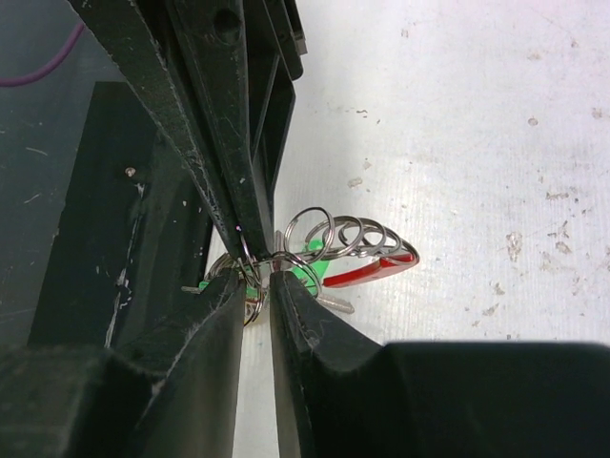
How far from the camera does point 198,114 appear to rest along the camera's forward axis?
0.439ft

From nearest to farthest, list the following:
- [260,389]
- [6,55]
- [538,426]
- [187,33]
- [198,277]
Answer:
[538,426] < [187,33] < [260,389] < [198,277] < [6,55]

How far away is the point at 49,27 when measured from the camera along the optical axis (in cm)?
39.2

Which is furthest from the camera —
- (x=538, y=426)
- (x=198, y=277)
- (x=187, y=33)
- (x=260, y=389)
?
(x=198, y=277)

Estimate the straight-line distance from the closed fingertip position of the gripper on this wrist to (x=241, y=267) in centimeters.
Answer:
0.9

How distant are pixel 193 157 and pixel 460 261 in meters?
0.237

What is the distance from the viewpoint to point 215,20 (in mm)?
119

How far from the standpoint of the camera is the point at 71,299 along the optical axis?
32.0 cm

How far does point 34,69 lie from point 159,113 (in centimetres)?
35.3

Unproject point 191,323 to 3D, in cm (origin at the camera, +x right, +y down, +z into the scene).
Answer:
(-2.6, 2.1, 9.1)

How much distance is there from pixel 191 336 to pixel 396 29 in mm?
359

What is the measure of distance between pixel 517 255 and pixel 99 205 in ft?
1.087

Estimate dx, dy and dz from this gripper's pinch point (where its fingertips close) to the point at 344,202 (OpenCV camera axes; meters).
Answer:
(0.048, -0.039, 0.181)

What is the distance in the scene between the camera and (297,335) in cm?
8.6

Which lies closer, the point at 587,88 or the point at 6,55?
the point at 587,88

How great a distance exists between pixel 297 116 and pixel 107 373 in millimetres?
336

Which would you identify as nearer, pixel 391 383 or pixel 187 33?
pixel 391 383

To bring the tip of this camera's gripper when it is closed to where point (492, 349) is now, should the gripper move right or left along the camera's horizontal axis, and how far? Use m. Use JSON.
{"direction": "right", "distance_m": 0.034}

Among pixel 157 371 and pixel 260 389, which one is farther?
pixel 260 389

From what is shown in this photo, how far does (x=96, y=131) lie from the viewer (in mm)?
356

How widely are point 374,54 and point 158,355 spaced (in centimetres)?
34.8

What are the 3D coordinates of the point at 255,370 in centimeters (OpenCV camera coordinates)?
(-3.7, 10.4, 30.1)

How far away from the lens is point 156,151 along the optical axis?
348 mm

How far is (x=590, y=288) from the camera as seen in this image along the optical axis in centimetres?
30.5

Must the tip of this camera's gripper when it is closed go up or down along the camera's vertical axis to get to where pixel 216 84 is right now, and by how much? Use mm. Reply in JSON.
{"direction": "up", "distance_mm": 63}

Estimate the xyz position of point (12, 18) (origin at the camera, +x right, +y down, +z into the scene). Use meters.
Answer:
(-0.304, -0.220, 0.398)

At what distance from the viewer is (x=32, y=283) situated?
0.325 m
